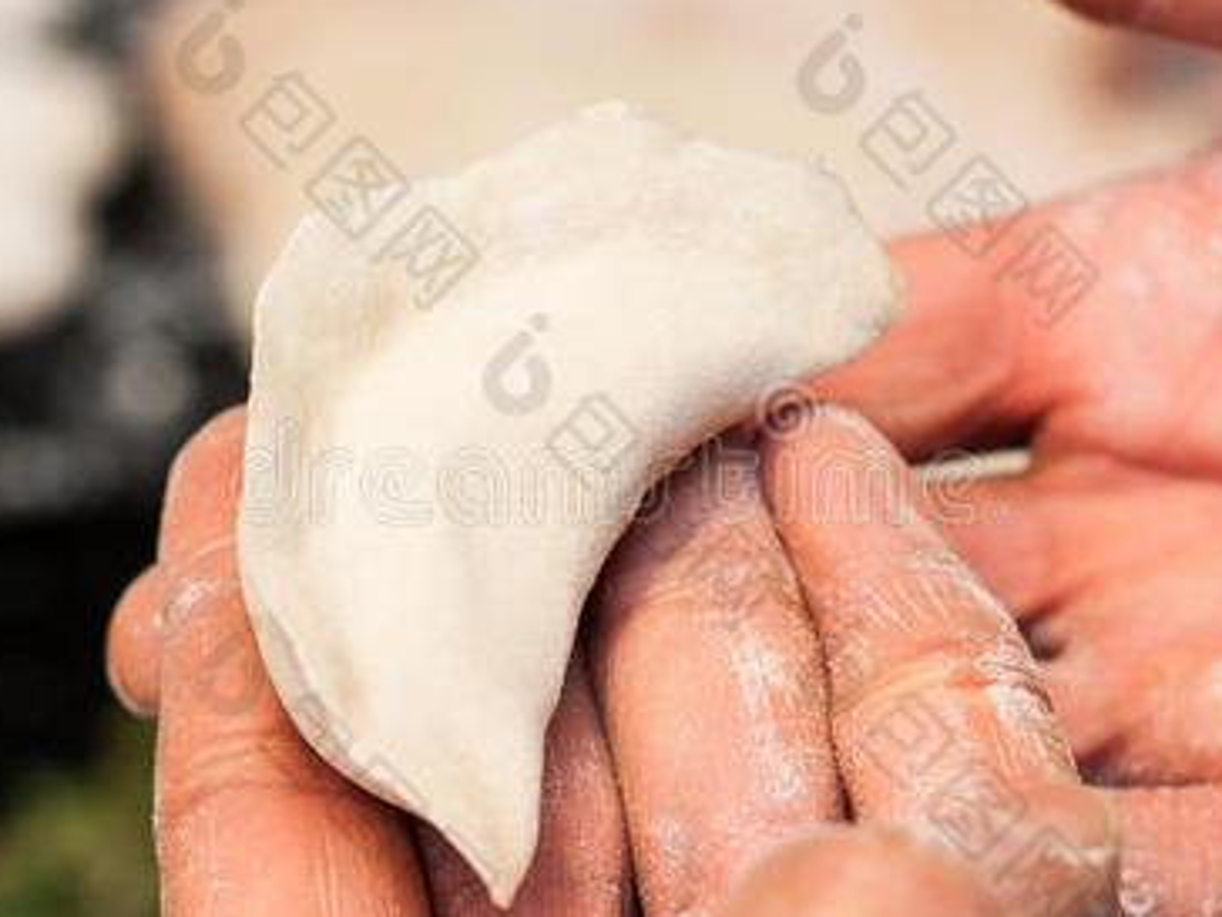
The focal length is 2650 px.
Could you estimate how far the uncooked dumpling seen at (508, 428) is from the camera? 23.7 centimetres, roughly.
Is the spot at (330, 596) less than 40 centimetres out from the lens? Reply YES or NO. YES.
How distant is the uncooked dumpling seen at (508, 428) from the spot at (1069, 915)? About 6.9 centimetres.
